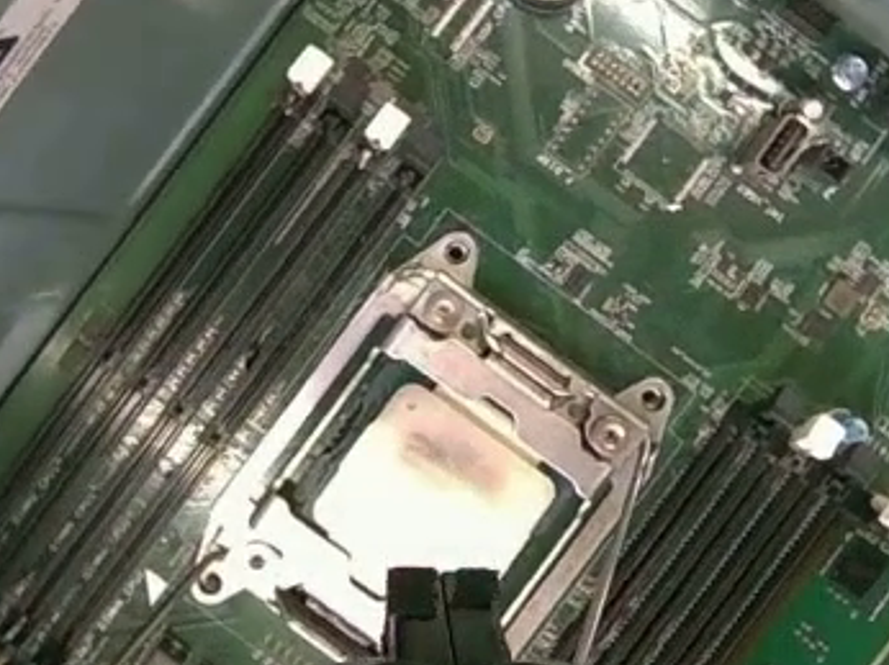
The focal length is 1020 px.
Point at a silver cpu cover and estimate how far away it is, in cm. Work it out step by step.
Location: (443, 442)
Opposite edges: (298, 392), (573, 587)
Size in pixels = sqrt((573 - 298)^2 + (587 - 392)^2) = 337 px
Real size: about 7.6 cm
Distance = focal length * real size / size in pixels = 1020 * 7.6 / 337 = 23.0 cm
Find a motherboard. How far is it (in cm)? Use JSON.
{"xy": [574, 273], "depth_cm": 23.3}
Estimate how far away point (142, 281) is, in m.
0.23
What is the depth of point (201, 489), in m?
0.23
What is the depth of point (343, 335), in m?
0.23
